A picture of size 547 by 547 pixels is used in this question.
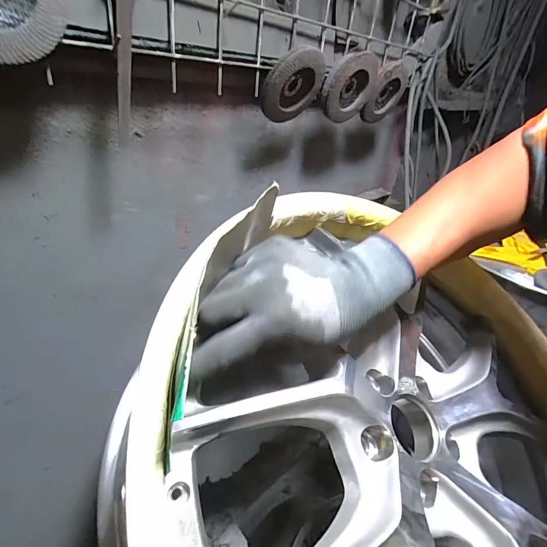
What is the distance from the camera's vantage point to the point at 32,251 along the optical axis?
1.225ft

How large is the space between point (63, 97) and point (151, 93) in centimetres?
8.9

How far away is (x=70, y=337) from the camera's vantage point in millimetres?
442

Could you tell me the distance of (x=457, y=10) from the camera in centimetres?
75.3

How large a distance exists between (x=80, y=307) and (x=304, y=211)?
306 mm

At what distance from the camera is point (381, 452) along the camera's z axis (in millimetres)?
300

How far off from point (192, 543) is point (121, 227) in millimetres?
342

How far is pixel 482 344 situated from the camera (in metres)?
0.435

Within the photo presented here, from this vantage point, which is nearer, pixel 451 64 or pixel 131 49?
pixel 131 49

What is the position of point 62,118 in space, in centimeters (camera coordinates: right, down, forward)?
(-20.7, -15.2, 33.4)

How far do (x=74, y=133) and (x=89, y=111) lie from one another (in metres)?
0.028

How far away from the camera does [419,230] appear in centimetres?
29.5

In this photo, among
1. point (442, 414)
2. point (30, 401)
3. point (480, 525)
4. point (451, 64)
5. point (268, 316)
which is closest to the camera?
point (268, 316)

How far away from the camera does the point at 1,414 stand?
429mm

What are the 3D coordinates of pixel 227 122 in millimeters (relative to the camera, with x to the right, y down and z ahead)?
(-62, -203, 459)

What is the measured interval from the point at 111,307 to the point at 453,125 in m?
0.970

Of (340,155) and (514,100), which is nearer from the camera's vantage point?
(340,155)

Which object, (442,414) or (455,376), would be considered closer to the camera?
(442,414)

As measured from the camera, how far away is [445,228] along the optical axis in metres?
0.296

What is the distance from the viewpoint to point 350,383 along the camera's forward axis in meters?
0.293

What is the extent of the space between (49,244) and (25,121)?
0.417 feet

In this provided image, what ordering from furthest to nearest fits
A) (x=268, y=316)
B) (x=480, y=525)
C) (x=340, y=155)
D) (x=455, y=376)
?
(x=340, y=155) > (x=455, y=376) > (x=480, y=525) > (x=268, y=316)

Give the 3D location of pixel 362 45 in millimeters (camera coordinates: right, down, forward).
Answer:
(129, -331, 495)
